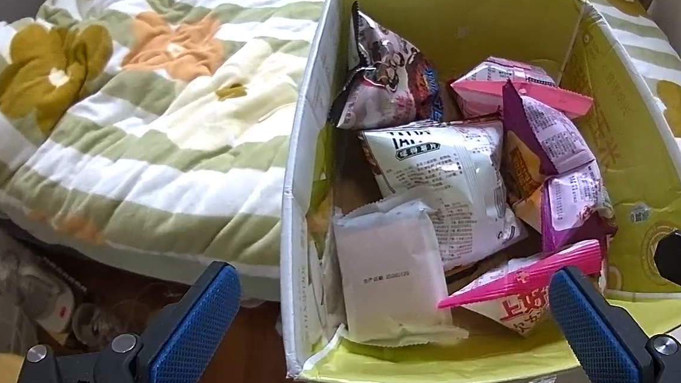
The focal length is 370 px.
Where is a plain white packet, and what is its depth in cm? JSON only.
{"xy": [390, 274], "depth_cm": 21.9}
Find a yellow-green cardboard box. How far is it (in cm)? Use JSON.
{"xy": [628, 167], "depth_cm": 26.1}
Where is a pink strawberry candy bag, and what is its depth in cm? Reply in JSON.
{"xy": [515, 298], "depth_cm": 20.6}
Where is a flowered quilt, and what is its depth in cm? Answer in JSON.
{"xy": [128, 83], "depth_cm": 53.7}
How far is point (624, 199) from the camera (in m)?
0.262
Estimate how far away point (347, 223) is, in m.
0.242
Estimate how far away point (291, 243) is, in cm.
15.4
